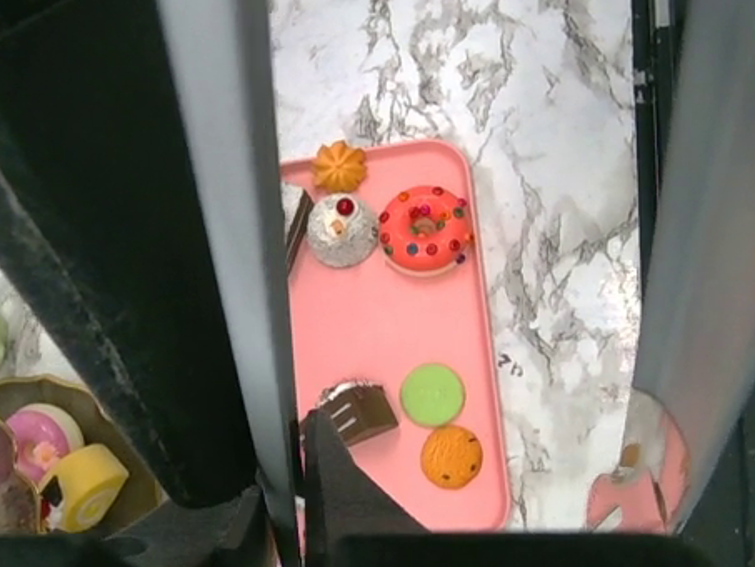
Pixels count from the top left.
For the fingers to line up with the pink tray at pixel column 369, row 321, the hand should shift 4 centimetres to the right.
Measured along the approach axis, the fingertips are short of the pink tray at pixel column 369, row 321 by 25 centimetres.
